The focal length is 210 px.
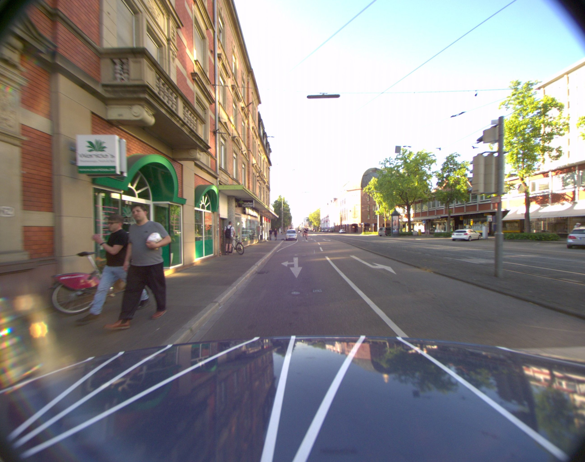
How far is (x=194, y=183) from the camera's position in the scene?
8834 millimetres

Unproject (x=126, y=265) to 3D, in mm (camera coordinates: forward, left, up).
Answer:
(3324, 2705, -521)

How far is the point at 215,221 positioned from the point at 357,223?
70.2 meters

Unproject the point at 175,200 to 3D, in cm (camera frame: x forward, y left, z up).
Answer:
(693, 399, 109)

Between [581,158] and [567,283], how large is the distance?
69664 millimetres

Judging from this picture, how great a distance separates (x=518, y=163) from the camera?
70.6 ft

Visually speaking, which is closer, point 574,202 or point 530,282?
point 530,282

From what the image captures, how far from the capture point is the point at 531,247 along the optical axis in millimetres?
18386

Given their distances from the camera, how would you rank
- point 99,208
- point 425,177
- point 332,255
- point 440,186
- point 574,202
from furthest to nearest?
point 425,177
point 440,186
point 574,202
point 332,255
point 99,208

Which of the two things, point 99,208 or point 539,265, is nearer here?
point 99,208

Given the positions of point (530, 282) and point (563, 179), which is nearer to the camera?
point (530, 282)

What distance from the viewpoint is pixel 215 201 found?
1026 centimetres

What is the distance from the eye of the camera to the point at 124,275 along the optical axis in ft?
10.4

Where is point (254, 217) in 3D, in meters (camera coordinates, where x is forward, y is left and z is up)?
(20.23, 3.91, 1.54)

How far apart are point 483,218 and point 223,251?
4137cm

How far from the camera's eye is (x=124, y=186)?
4858 mm

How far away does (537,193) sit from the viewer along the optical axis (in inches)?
978

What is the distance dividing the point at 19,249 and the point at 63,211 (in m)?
0.82

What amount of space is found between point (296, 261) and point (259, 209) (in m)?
11.5

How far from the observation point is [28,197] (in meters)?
3.35

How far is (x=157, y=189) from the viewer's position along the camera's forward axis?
6607 mm

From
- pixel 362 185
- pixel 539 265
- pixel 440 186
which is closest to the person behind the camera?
pixel 539 265

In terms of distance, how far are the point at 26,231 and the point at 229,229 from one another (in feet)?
29.0
